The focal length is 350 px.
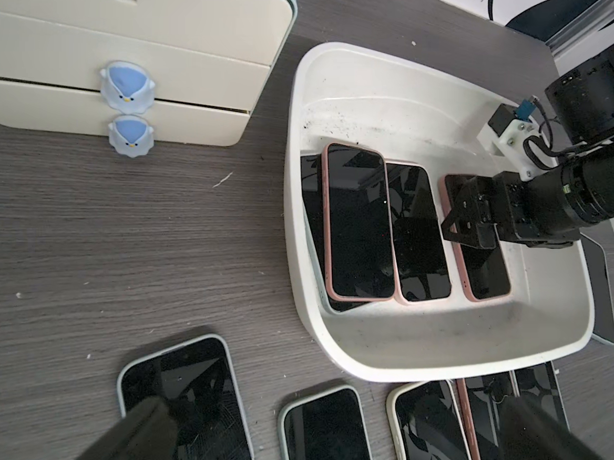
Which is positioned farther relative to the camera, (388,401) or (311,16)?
(311,16)

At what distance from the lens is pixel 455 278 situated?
1.312 ft

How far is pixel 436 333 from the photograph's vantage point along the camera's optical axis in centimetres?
36.6

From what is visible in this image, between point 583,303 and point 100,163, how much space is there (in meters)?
0.49

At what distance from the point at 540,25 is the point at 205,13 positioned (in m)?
0.76

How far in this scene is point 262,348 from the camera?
0.972 ft

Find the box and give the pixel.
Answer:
[390,354]

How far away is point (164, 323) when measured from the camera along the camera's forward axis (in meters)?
0.27

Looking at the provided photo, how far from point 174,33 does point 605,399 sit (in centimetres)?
62.1

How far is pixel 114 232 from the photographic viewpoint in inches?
10.87

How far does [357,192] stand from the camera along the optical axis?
1.155 feet

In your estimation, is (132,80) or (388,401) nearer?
(132,80)

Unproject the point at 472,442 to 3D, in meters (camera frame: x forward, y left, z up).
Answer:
(0.344, -0.165, -0.197)

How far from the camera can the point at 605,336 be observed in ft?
1.56

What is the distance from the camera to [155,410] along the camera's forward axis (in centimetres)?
8.9

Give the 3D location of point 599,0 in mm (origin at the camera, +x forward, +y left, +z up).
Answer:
(631, -562, 414)

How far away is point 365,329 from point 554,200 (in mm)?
201
